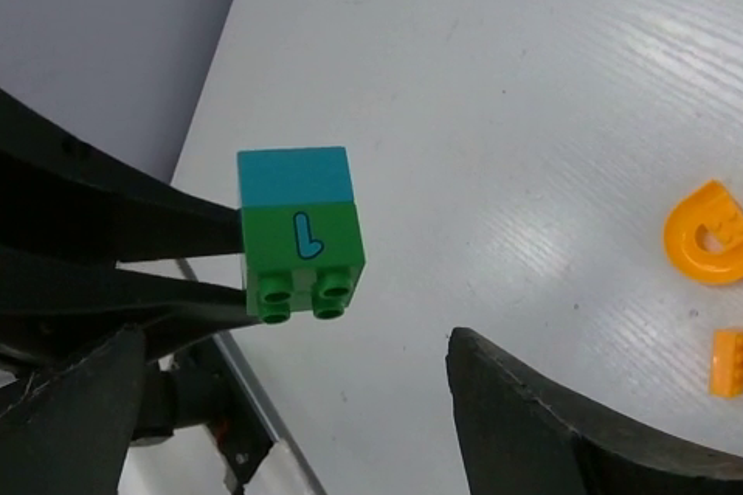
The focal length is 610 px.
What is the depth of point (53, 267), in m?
0.18
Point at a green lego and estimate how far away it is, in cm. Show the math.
Location: (306, 258)
Edge pixels: (245, 267), (363, 259)
Size in the image = sqrt((363 - 245)^2 + (267 - 259)^2) = 118 px
Actual size: about 3.1 cm
Depth = focal length * actual size / size in the image = 610 * 3.1 / 118 = 16.0 cm
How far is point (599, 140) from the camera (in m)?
0.35
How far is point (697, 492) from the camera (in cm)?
5.1
